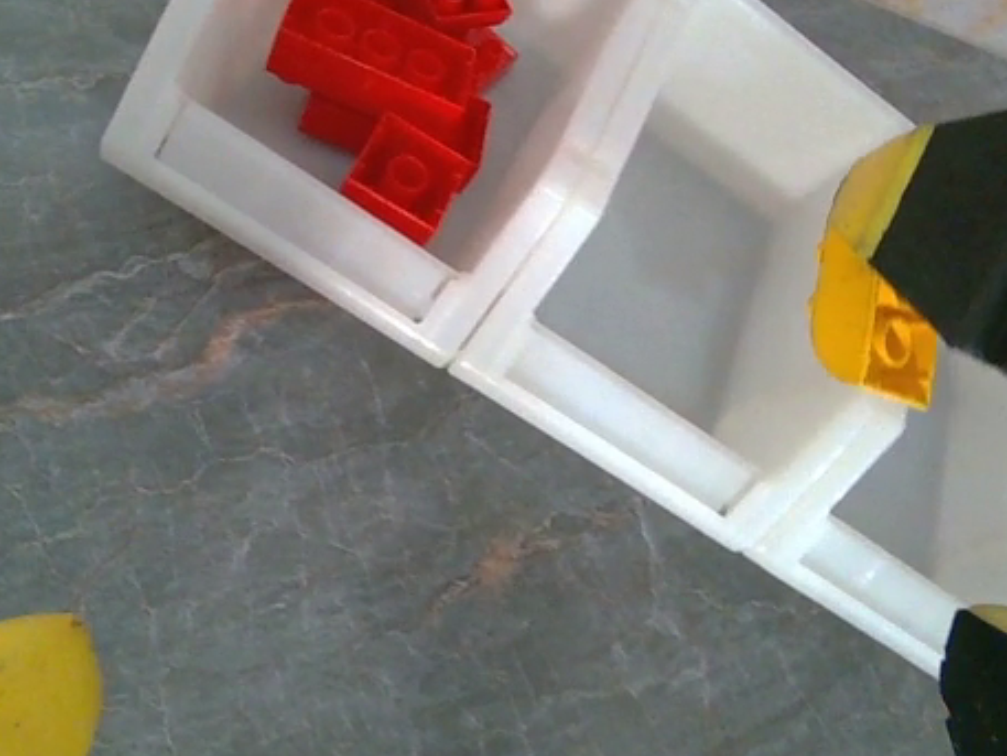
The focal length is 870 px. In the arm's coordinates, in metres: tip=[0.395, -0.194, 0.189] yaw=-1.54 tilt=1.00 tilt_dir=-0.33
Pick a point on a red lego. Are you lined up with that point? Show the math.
Red lego: at (344, 47)
Where the gripper would land if lowered vertically: (211, 713)
Gap right in the image ≈ 0.006 m
Gap up in the image ≈ 0.197 m
Image right, in the arm's axes = (cos(yaw), sin(yaw)) = (cos(-1.54), sin(-1.54)) = (0.031, -1.000)
Image up, in the arm's axes = (-sin(yaw), cos(yaw)) = (1.000, 0.031)
Move = gap right × image right + gap up × image up = 0.006 × (0.031, -1.000) + 0.197 × (1.000, 0.031) = (0.197, 0.000) m
Goal = tip + move = (0.395, -0.194) + (0.197, 0.000) = (0.592, -0.194) m
Length of the move = √(0.197² + 0.000²) = 0.197 m
Lined up (within 0.02 m)? 0.197 ≥ 0.02, so no
